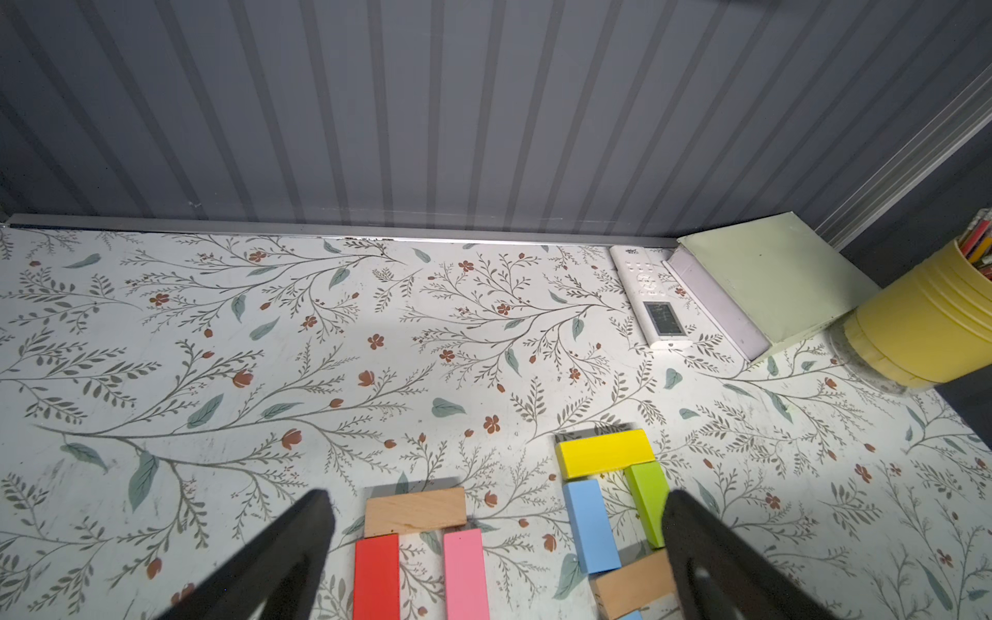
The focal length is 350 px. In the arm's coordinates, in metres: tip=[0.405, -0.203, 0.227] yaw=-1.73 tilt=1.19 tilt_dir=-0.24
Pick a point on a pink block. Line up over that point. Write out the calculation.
Pink block: pixel (466, 597)
Where the gripper would land: (438, 582)
Offset right in the picture ≈ 0.020 m
Offset up in the picture ≈ -0.008 m
Picture right, in the arm's axes = (cos(yaw), sin(yaw)) = (cos(-1.73), sin(-1.73)) = (-0.159, -0.987)
Picture up, in the arm's axes = (-sin(yaw), cos(yaw)) = (0.987, -0.159)
Move = offset right · picture right + offset up · picture up = 0.020 · (-0.159, -0.987) + (-0.008) · (0.987, -0.159) = (-0.011, -0.018) m
New position = tip + move = (0.405, -0.203) + (-0.011, -0.018) = (0.394, -0.221) m
Length of the move = √((-0.011)² + (-0.018)²) = 0.021 m
Lined up to begin with (within 0.02 m)? 0.021 ≥ 0.02, so no
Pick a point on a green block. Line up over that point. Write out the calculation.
Green block: pixel (646, 476)
Where the gripper would land: (438, 582)
Offset right in the picture ≈ 0.177 m
Offset up in the picture ≈ 0.073 m
Picture right, in the arm's axes = (cos(yaw), sin(yaw)) = (cos(-1.73), sin(-1.73)) = (-0.159, -0.987)
Picture up, in the arm's axes = (-sin(yaw), cos(yaw)) = (0.987, -0.159)
Move = offset right · picture right + offset up · picture up = 0.177 · (-0.159, -0.987) + 0.073 · (0.987, -0.159) = (0.044, -0.186) m
New position = tip + move = (0.405, -0.203) + (0.044, -0.186) = (0.449, -0.389) m
Length of the move = √(0.044² + (-0.186)²) = 0.191 m
Lined up to begin with (within 0.02 m)? 0.191 ≥ 0.02, so no
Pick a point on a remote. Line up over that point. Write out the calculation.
Remote: pixel (663, 330)
Where the gripper would land: (438, 582)
Offset right in the picture ≈ 0.242 m
Offset up in the picture ≈ 0.229 m
Picture right, in the arm's axes = (cos(yaw), sin(yaw)) = (cos(-1.73), sin(-1.73)) = (-0.159, -0.987)
Picture up, in the arm's axes = (-sin(yaw), cos(yaw)) = (0.987, -0.159)
Move = offset right · picture right + offset up · picture up = 0.242 · (-0.159, -0.987) + 0.229 · (0.987, -0.159) = (0.188, -0.275) m
New position = tip + move = (0.405, -0.203) + (0.188, -0.275) = (0.593, -0.478) m
Length of the move = √(0.188² + (-0.275)²) = 0.333 m
Lined up to begin with (within 0.02 m)? 0.333 ≥ 0.02, so no
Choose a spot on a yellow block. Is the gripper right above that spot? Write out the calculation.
Yellow block: pixel (607, 453)
Where the gripper would land: (438, 582)
Offset right in the picture ≈ 0.144 m
Offset up in the picture ≈ 0.090 m
Picture right, in the arm's axes = (cos(yaw), sin(yaw)) = (cos(-1.73), sin(-1.73)) = (-0.159, -0.987)
Picture up, in the arm's axes = (-sin(yaw), cos(yaw)) = (0.987, -0.159)
Move = offset right · picture right + offset up · picture up = 0.144 · (-0.159, -0.987) + 0.090 · (0.987, -0.159) = (0.066, -0.156) m
New position = tip + move = (0.405, -0.203) + (0.066, -0.156) = (0.471, -0.359) m
Length of the move = √(0.066² + (-0.156)²) = 0.169 m
Lined up (within 0.02 m)? 0.169 ≥ 0.02, so no
